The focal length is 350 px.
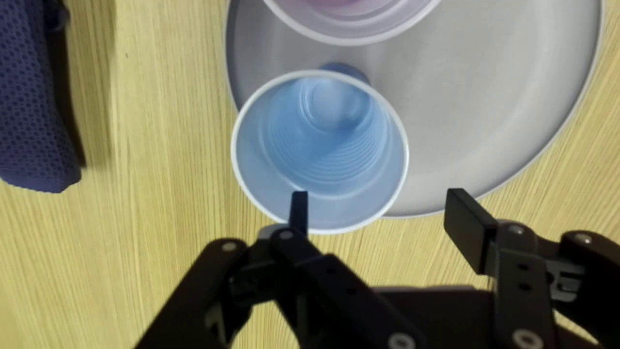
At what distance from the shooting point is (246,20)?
26.4cm

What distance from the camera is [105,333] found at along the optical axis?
1.488 ft

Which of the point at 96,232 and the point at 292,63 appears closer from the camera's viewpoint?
the point at 292,63

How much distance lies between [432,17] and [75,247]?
0.420 m

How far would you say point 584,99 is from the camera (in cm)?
27.6

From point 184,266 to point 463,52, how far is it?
0.343 metres

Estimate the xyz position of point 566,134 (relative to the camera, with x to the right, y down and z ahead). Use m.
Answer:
(0.208, -0.029, 0.290)

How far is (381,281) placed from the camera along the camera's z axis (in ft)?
1.238

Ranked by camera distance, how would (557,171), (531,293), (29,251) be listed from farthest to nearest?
(29,251) → (557,171) → (531,293)

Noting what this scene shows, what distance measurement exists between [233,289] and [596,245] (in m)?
0.113

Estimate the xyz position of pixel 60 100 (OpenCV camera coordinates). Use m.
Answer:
(-0.222, -0.062, 0.311)

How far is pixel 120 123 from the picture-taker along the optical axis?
31.7 cm

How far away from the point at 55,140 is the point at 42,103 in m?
0.033

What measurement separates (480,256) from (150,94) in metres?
0.282

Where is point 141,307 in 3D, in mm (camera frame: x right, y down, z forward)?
(-207, 165, 426)

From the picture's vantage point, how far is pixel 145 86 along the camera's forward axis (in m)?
0.299

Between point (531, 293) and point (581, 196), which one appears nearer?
point (531, 293)

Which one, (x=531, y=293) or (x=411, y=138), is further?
(x=411, y=138)

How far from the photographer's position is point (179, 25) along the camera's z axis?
275 mm

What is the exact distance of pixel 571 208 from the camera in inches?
12.63

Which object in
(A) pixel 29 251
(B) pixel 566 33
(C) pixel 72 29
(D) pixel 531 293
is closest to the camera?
(D) pixel 531 293

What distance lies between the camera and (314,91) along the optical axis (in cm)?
27.5

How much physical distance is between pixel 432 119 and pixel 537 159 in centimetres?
10.1
